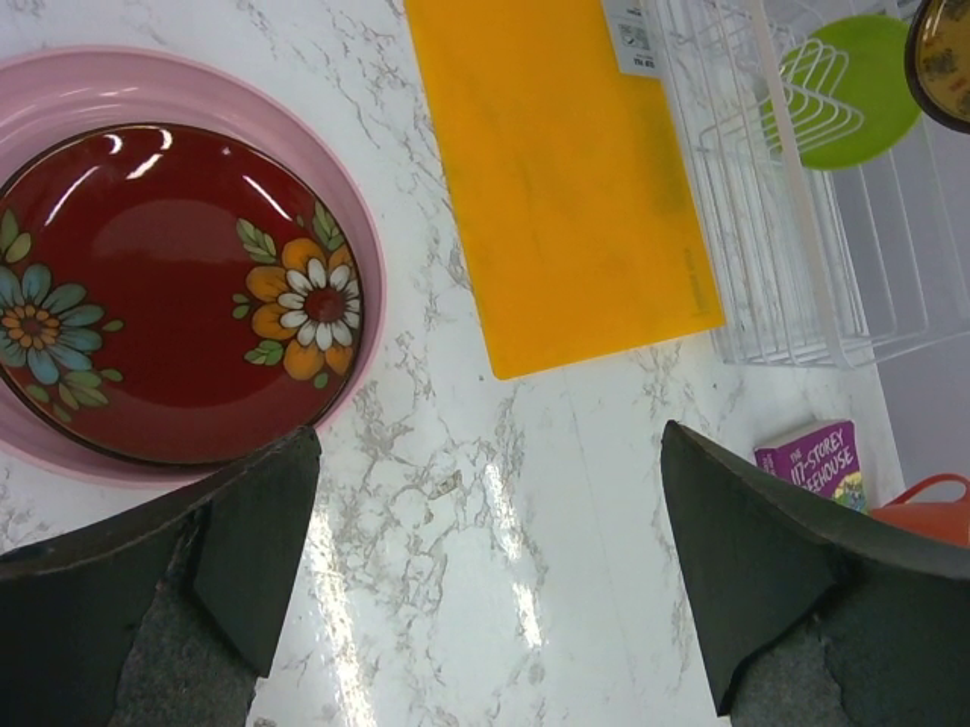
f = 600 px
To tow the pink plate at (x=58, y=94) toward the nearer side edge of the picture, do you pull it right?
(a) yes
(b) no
(b) no
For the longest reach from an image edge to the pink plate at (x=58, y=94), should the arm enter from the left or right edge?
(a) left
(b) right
(b) right
